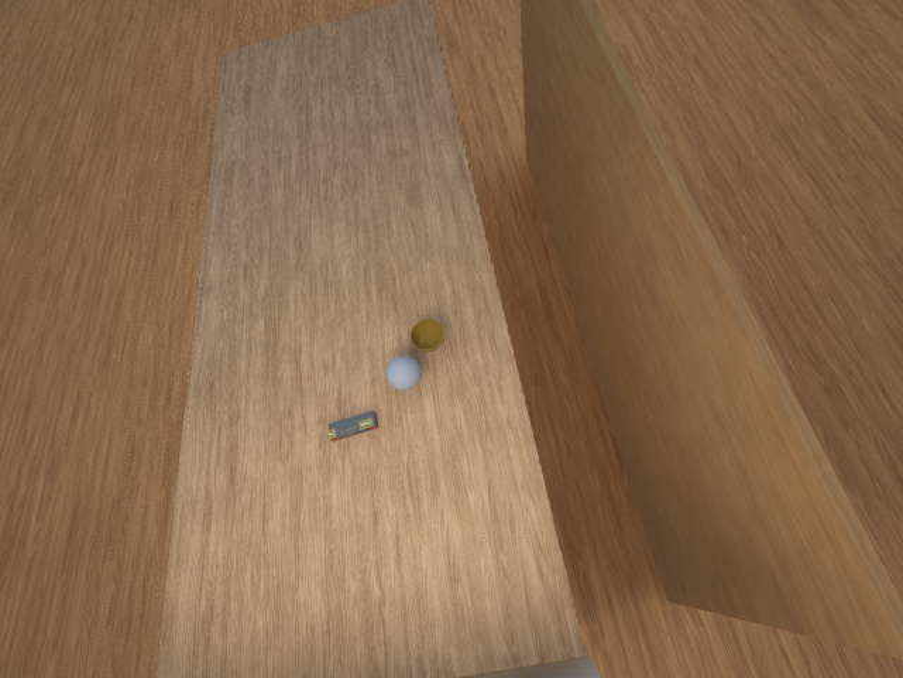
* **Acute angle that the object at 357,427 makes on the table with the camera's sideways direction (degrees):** 14
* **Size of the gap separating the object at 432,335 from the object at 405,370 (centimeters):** 2.3
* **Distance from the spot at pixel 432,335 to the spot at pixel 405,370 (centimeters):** 12.2
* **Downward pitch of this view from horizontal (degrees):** 62
